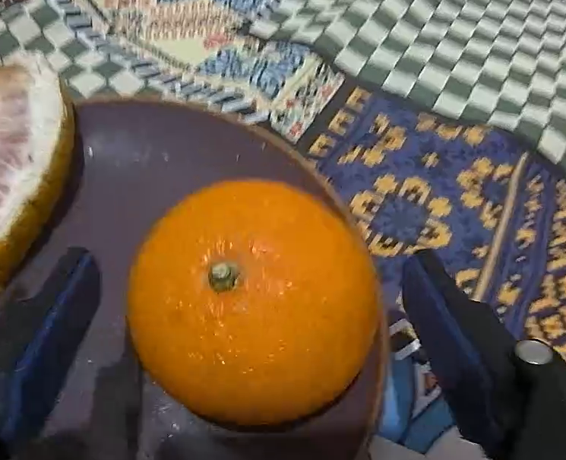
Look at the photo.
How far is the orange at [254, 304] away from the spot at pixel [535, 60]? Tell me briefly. My estimate is 9.3 inches.
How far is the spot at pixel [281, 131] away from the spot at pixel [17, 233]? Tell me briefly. My estimate is 4.8 inches.
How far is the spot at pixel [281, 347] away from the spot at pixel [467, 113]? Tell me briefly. My estimate is 6.5 inches.
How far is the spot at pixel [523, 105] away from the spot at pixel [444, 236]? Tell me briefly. My estimate is 3.9 inches.
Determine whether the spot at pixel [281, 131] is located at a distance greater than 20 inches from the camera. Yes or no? No.
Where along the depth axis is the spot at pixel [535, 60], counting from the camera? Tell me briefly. Close to 9.5 inches.
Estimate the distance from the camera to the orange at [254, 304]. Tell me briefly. Somewhere near 4.2 inches.
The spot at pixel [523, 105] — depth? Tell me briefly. Estimated at 8.6 inches.
